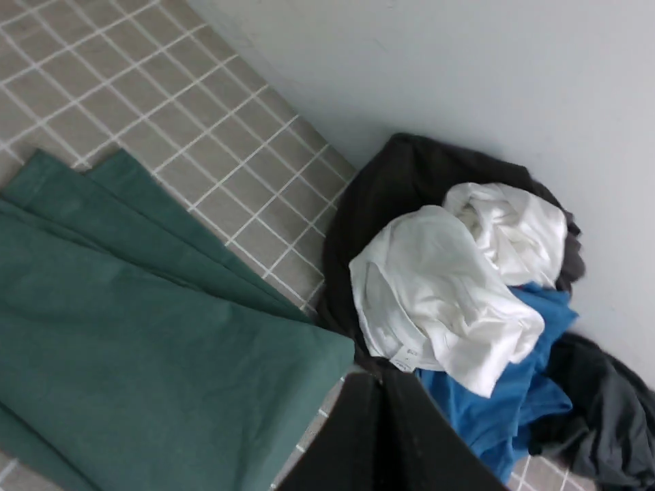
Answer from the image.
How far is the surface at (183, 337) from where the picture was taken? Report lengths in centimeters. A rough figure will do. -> Roughly 54 cm.
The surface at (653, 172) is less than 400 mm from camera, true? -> Nope.
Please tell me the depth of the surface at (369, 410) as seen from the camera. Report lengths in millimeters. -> It's 97 mm away.
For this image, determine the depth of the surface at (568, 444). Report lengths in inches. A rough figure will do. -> Depth: 24 in.
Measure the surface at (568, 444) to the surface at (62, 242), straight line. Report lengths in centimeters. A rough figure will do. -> ~52 cm
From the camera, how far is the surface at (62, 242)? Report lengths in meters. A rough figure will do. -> Approximately 0.55 m.
